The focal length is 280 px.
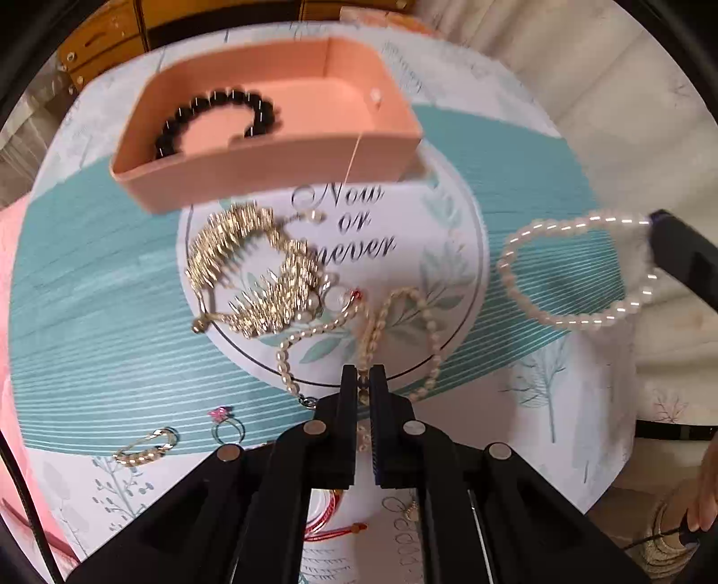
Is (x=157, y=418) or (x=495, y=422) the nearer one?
(x=157, y=418)

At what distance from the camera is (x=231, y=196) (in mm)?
138

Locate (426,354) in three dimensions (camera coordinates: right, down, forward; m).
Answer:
(0.039, 0.028, 0.152)

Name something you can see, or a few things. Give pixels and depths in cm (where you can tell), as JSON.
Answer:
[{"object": "pink box", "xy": [269, 171], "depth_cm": 12.7}, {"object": "pink-stone ring", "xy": [227, 425]}, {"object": "red cord bracelet", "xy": [327, 515]}, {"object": "pearl pin", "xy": [144, 449], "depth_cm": 10.8}, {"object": "black bead bracelet", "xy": [216, 117]}, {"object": "large-pearl bracelet", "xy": [579, 270]}]

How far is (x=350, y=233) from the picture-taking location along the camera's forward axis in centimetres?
15.7

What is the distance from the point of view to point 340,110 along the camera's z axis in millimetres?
173

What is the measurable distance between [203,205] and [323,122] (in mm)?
103

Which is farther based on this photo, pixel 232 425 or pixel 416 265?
pixel 416 265

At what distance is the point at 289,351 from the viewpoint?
13.8 centimetres

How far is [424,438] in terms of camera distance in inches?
2.82

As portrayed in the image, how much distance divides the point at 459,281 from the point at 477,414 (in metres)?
0.085

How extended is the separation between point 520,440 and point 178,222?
269 millimetres

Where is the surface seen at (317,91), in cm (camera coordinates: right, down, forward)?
(-3.3, -17.4, 17.4)

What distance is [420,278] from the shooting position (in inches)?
6.31

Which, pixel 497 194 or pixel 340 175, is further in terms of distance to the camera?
pixel 497 194

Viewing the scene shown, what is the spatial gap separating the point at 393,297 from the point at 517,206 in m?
0.143

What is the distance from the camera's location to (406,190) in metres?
0.171

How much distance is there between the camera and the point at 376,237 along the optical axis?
0.523 ft
